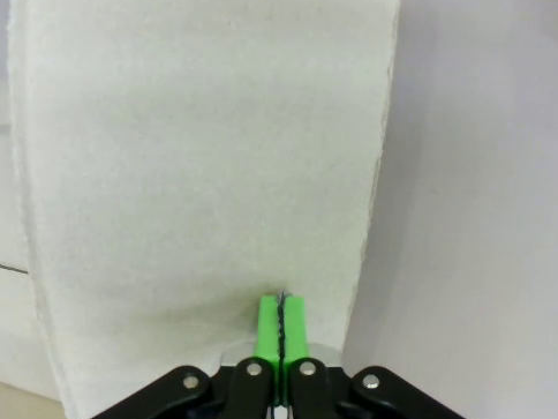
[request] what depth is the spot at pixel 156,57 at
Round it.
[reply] 10 cm
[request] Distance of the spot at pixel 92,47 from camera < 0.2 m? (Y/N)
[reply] Y
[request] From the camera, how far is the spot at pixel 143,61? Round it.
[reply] 10 cm
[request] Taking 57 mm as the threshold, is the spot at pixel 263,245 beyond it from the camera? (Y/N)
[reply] Y
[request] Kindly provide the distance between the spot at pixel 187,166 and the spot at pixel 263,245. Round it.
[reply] 3 cm
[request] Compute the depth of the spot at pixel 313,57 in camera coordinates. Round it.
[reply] 11 cm
